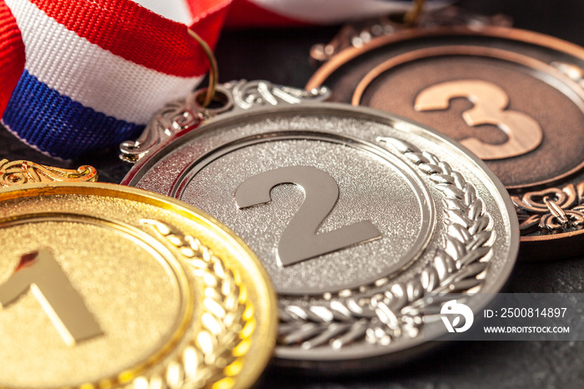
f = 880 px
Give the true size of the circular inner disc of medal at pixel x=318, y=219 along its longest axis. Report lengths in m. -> Looks like 0.04 m.
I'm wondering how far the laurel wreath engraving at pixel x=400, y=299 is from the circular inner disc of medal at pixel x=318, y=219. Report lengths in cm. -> I get 2 cm.
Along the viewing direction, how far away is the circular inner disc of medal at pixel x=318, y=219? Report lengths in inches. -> About 6 in from the camera.
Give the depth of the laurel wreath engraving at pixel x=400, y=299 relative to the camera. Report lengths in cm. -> Roughly 13 cm.
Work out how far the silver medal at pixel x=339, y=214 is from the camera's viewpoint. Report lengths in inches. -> The silver medal at pixel x=339, y=214 sits about 6 in away.
